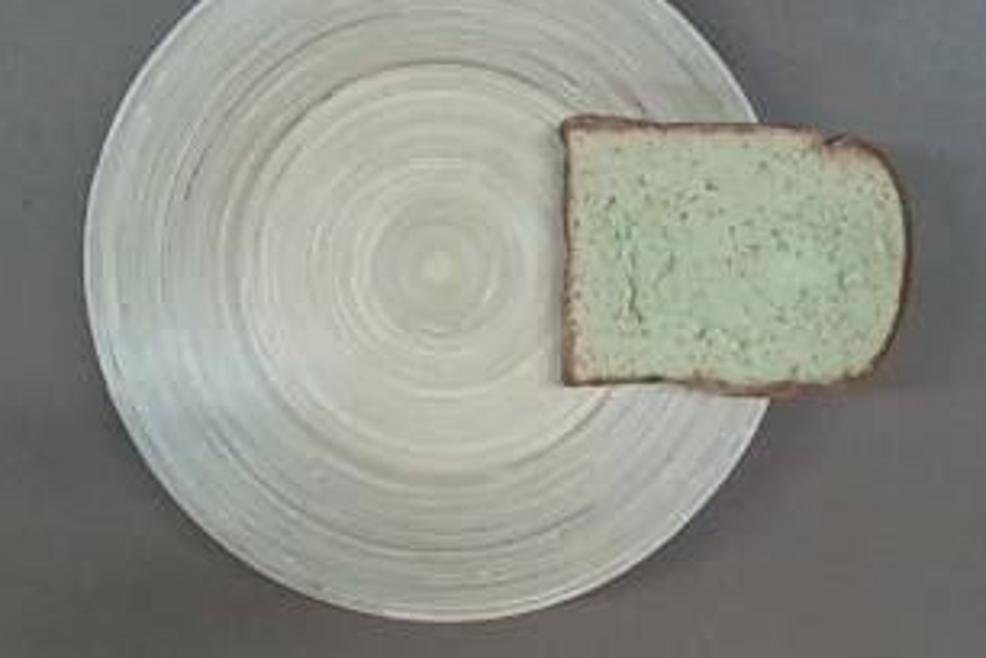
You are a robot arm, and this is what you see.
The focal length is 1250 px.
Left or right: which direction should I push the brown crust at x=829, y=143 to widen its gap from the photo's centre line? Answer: right
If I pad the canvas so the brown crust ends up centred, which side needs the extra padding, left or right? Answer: right
